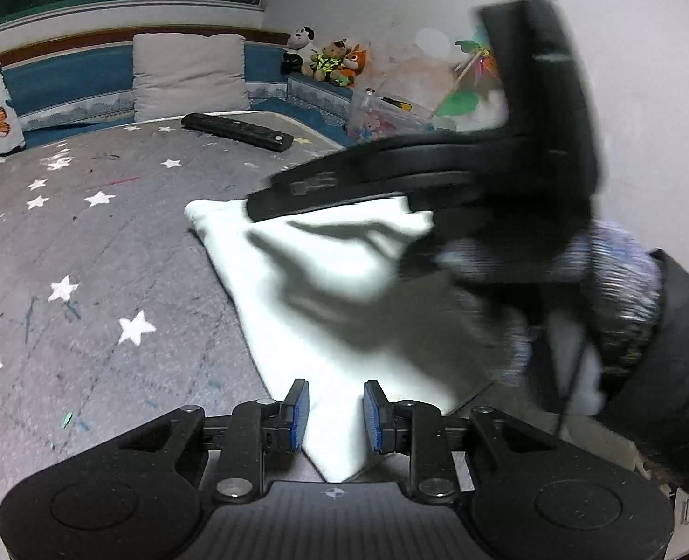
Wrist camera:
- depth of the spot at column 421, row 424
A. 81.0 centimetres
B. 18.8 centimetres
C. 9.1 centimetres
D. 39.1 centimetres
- C.
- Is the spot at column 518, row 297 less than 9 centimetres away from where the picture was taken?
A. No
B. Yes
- A.
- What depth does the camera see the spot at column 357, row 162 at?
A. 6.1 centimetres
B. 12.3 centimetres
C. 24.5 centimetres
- B.
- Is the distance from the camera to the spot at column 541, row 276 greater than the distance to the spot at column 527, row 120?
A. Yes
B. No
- A.
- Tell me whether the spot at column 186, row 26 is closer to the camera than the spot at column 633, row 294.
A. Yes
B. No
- B.
